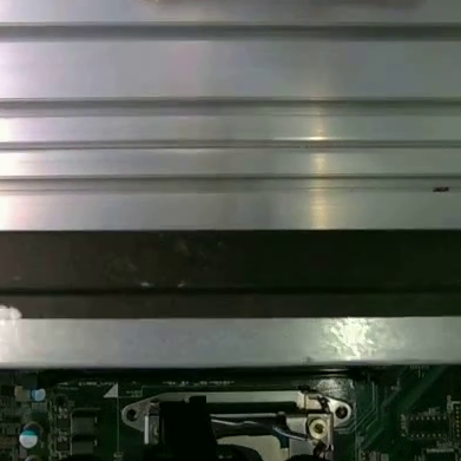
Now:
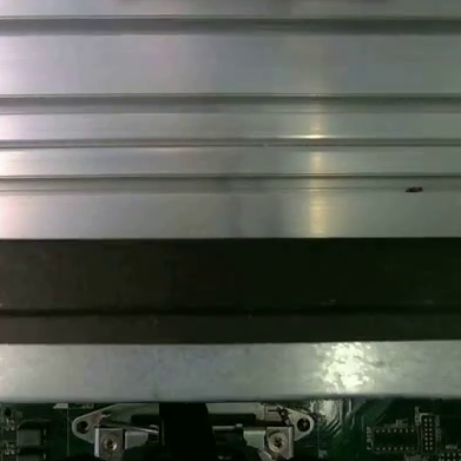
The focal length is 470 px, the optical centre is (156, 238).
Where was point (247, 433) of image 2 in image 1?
[289, 420]
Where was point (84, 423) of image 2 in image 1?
[133, 411]
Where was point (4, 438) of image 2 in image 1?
[56, 425]
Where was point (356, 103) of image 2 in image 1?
[386, 106]
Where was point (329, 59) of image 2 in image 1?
[361, 64]
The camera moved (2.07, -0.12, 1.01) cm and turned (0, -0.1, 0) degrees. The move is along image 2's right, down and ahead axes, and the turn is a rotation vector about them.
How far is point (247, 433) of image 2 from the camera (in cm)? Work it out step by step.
Match in image 1: (289, 420)
Lens distortion: small
Corrected for the turn = (289, 420) rotated by (0, 0.1, 0) degrees = (290, 420)
Parallax in x = 290 - 247 = 43 px
Pixels from centre = 290 - 156 = 134 px
Depth = (focal length * move right - pixels from centre * move ahead) / parallax = (470 * 2.07 - 134 * 1.01) / 43 = (972.9 - 135.34) / 43 = 837.56 / 43 = 19.5 cm
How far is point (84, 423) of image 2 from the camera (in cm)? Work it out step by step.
Match in image 1: (133, 411)
Lens distortion: small
Corrected for the turn = (133, 411) rotated by (0, 0.1, 0) degrees = (134, 411)
Parallax in x = 134 - 84 = 50 px
Pixels from centre = 134 - 156 = -22 px
Depth = (focal length * move right - pixels from centre * move ahead) / parallax = (470 * 2.07 - (-22) * 1.01) / 50 = (972.9 - (-22.22)) / 50 = 995.12 / 50 = 19.9 cm
